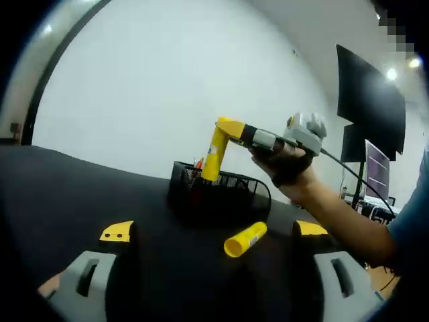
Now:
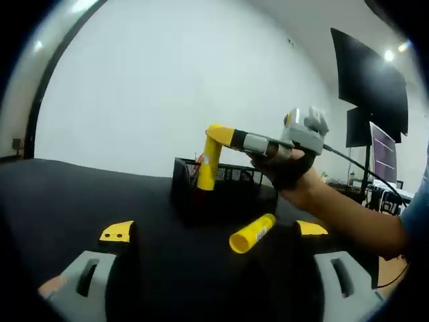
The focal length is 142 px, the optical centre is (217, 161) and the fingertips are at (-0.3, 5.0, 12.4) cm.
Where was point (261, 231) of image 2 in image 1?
[253, 238]
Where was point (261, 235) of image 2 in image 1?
[253, 241]
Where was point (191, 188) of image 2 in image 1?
[189, 191]
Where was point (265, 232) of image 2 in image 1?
[257, 239]
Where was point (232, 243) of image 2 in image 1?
[227, 247]
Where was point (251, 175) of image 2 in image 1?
[246, 183]
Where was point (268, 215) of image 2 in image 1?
[260, 223]
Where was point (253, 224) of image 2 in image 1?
[246, 230]
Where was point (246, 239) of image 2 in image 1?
[240, 244]
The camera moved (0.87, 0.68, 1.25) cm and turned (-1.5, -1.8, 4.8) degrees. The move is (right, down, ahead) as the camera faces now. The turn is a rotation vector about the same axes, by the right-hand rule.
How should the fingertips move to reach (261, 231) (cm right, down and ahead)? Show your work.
In image 1: (253, 238)
Lens distortion: too large to triangulate
Depth by eye ≈ 17.6 cm
Right of the camera ≈ 6.2 cm
Down from the camera ≈ 10.0 cm
Offset = (right, down, depth) − fingertips = (6.2, 10.0, 17.6) − (-0.3, 5.0, 12.4) = (6.5, 5.0, 5.2) cm
Would the fingertips close on that exact spot? no
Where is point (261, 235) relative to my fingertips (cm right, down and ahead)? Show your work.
In image 1: (253, 241)
Lens distortion: too large to triangulate
Depth by eye ≈ 17.1 cm
Right of the camera ≈ 6.1 cm
Down from the camera ≈ 10.3 cm
Offset = (right, down, depth) − fingertips = (6.1, 10.3, 17.1) − (-0.3, 5.0, 12.4) = (6.4, 5.3, 4.7) cm
Would the fingertips close on that exact spot? no
